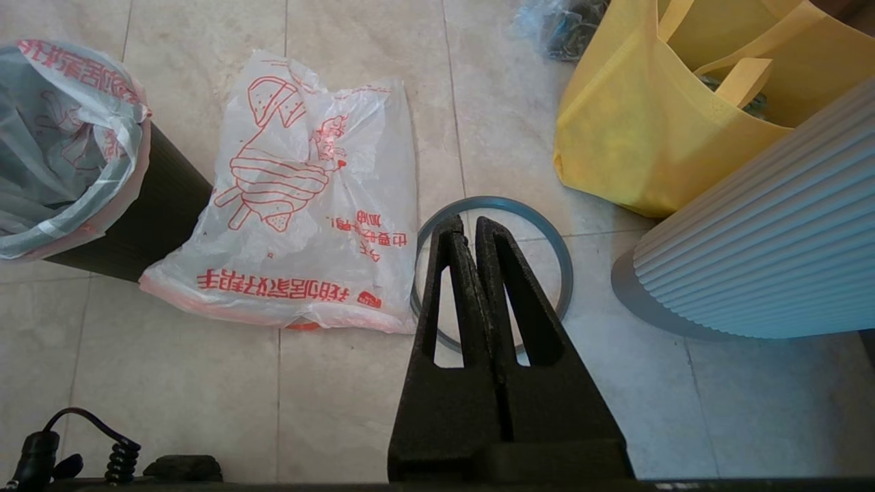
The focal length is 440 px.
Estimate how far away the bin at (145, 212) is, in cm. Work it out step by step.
True size ≈ 19.1 cm
Opposite edges: (98, 273), (187, 160)
Apparent size = √((187 - 98)² + (273 - 160)²) = 144 px
Depth = focal length · true size / apparent size = 440 · 19.1 / 144 = 58.4 cm
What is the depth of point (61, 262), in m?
0.531
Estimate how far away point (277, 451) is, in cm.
61.9
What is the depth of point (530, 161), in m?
0.754
